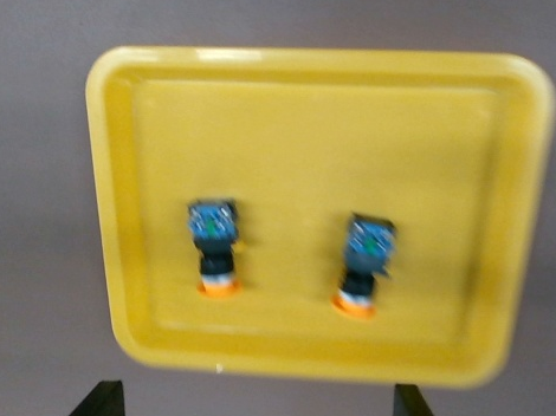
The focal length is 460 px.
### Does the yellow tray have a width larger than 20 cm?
Yes

